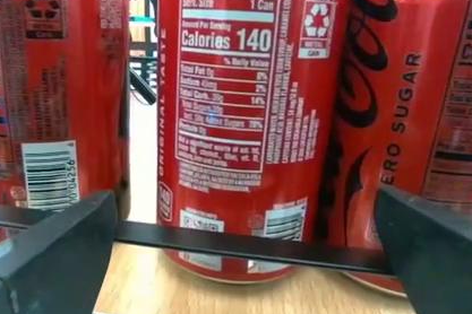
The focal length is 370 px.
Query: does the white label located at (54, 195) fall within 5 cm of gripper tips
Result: No.
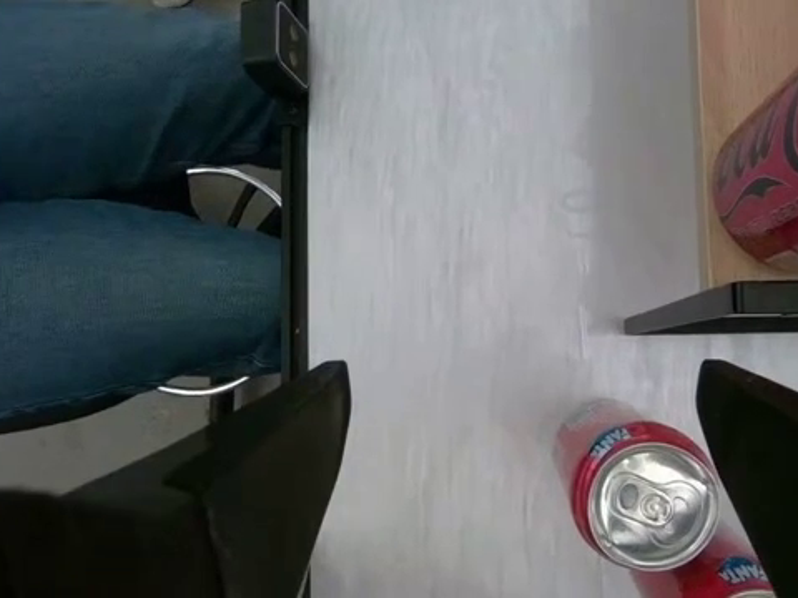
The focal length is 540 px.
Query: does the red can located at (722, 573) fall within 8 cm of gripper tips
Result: No.
